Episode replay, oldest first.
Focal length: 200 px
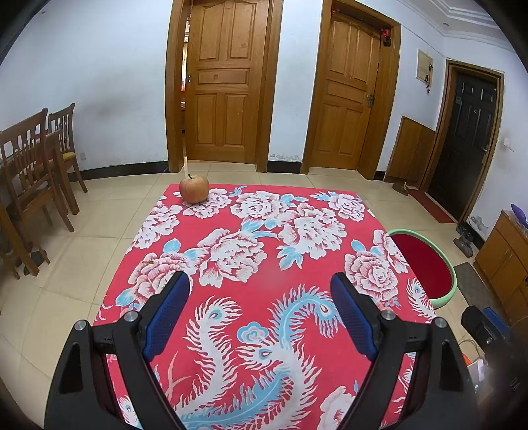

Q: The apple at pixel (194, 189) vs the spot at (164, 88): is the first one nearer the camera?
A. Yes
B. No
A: A
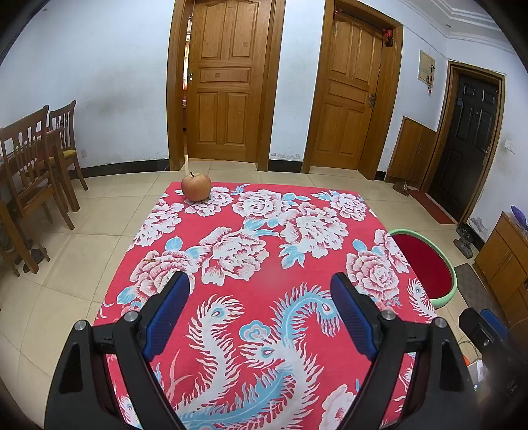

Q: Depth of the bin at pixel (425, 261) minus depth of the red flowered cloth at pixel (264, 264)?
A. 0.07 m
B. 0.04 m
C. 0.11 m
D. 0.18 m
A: C
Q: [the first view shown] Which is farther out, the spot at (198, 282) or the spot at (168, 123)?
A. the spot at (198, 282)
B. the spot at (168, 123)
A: B
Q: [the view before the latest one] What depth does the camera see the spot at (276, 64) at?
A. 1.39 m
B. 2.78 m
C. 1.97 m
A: A
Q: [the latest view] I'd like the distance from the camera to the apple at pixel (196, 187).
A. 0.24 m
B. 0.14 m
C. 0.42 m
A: C
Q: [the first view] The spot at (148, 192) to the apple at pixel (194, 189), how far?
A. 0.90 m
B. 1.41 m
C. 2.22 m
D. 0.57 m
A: B
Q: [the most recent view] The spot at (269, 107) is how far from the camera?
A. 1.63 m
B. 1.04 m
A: A
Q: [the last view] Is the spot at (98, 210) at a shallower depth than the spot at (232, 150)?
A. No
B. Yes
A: B
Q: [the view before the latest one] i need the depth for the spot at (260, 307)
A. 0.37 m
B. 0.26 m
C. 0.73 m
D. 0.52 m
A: B
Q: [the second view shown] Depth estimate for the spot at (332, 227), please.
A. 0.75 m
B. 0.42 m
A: B
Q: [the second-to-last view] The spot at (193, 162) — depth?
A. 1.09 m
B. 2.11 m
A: B
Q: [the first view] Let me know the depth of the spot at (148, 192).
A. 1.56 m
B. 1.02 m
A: A
